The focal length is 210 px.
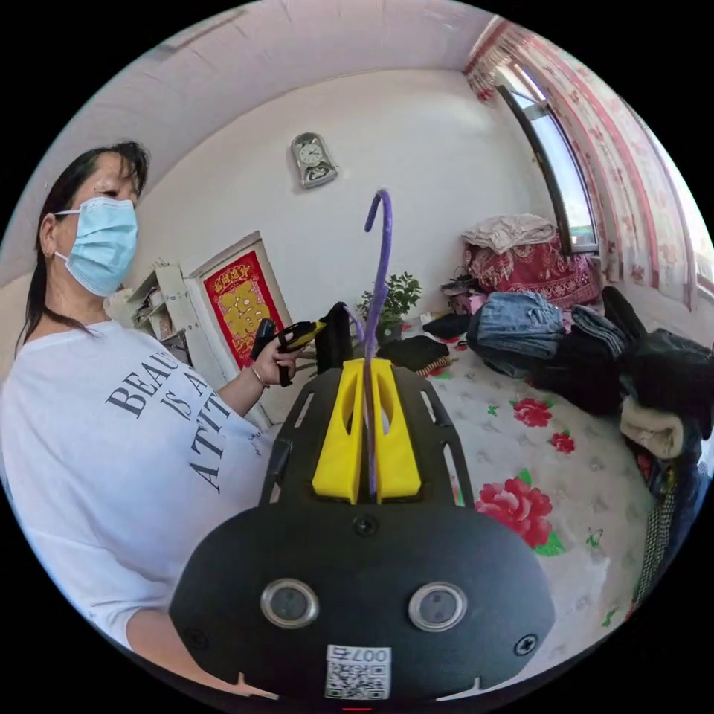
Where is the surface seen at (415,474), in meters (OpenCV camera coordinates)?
(0.018, 0.036, 0.061)

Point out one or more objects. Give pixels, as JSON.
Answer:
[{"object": "purple hanger", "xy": [378, 282]}]

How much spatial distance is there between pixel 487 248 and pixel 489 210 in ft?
1.429

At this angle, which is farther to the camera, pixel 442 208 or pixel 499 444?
pixel 442 208

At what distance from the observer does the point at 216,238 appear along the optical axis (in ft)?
4.467

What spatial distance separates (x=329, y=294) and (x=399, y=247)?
65.6 centimetres

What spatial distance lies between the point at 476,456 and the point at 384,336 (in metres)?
0.853

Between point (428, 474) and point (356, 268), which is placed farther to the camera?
point (356, 268)

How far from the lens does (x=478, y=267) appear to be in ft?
4.093

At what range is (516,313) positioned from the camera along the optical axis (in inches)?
26.92

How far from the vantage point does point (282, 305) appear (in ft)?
5.311

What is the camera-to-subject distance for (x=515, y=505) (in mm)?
335

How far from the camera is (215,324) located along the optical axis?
1597 millimetres

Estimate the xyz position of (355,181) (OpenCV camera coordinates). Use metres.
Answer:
(-0.023, -1.404, 1.237)

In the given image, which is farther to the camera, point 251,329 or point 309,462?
point 251,329

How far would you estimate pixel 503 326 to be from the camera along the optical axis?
68.2 cm

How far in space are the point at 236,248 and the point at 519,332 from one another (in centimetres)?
202.6

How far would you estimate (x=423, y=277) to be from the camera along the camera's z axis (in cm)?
151.1
